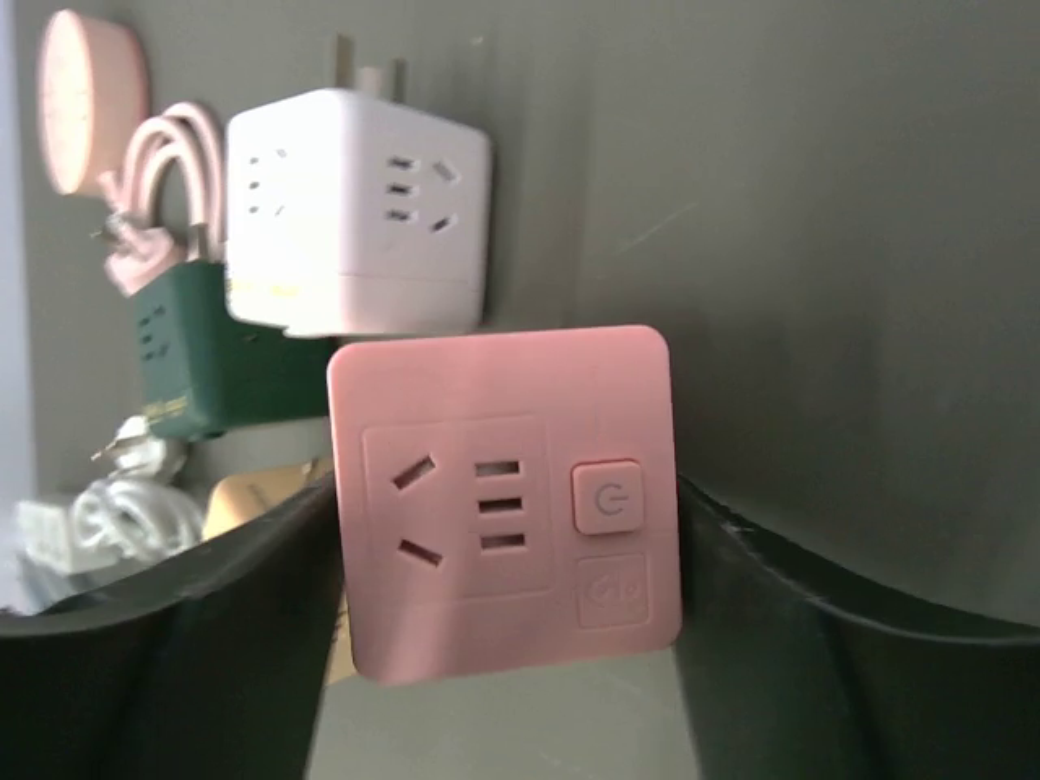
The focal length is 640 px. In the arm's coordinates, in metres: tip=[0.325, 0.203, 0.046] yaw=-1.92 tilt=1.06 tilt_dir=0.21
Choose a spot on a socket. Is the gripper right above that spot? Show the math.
Socket: pixel (507, 459)
Where the gripper would land: (584, 467)
Offset right in the image ≈ 0.028 m, ignoring height (the point only appears left of the landing spot because of the viewpoint)
Offset up in the image ≈ 0.010 m
Image right, in the arm's axes = (cos(yaw), sin(yaw)) = (cos(-1.92), sin(-1.92)) = (-0.342, -0.940)
Image up, in the arm's axes = (-sin(yaw), cos(yaw)) = (0.940, -0.342)
Move = offset right × image right + offset up × image up = 0.028 × (-0.342, -0.940) + 0.010 × (0.940, -0.342) = (0.000, -0.030) m
Goal = tip + move = (0.325, 0.203) + (0.000, -0.030) = (0.325, 0.173) m
Distance to move = √(0.000² + (-0.030)²) = 0.030 m
Lined up (within 0.02 m)? 0.030 ≥ 0.02, so no
